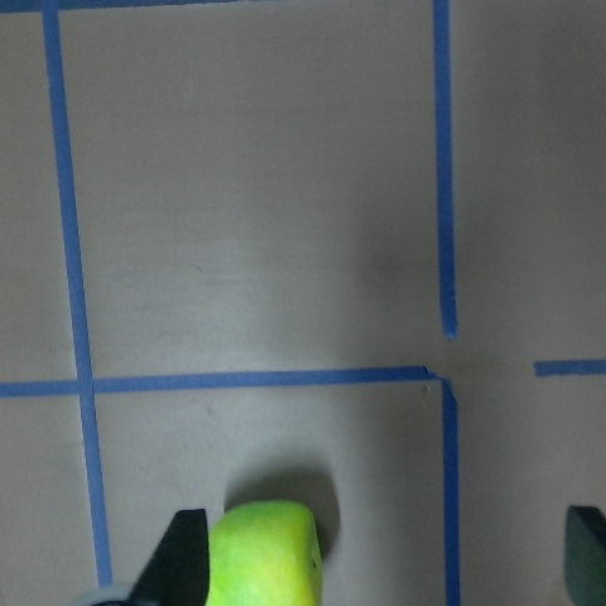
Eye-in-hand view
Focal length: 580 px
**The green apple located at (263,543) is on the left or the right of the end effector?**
Going by the photo, left.

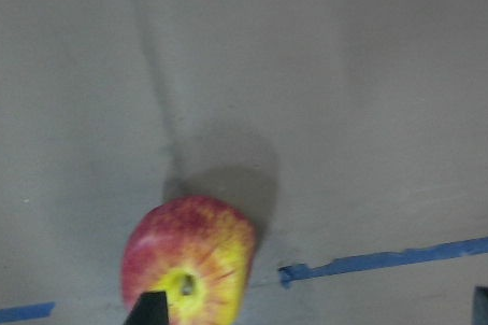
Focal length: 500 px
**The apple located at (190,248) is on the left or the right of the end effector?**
Going by the photo, left.

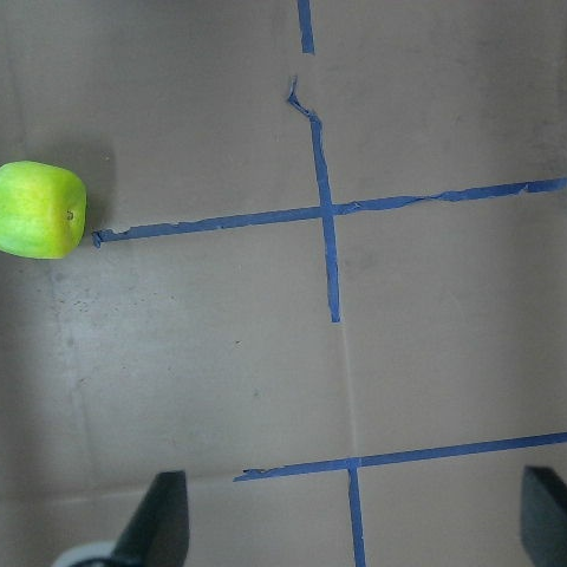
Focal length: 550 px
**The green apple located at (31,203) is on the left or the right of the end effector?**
Going by the photo, left.

